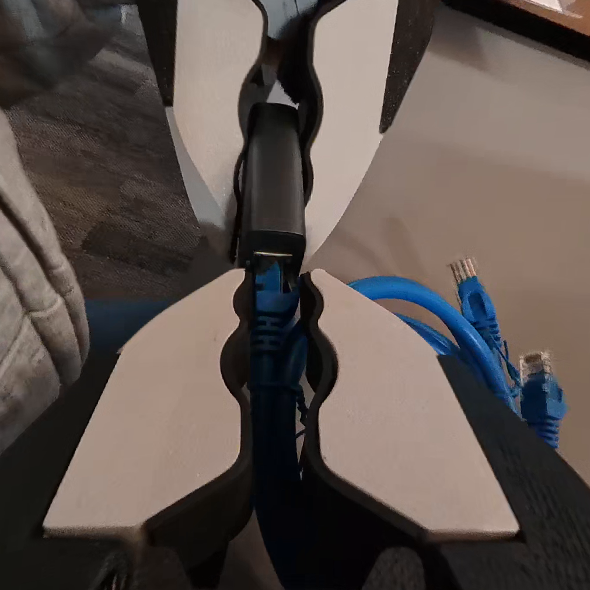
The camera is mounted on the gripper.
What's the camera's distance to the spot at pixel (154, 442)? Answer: 2.9in or so.
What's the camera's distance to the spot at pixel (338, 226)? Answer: 9.5in or so.
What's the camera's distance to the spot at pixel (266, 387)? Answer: 4.7in or so.
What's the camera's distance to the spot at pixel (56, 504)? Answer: 2.6in or so.
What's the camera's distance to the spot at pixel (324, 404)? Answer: 3.3in or so.
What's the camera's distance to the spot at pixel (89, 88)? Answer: 52.6in or so.
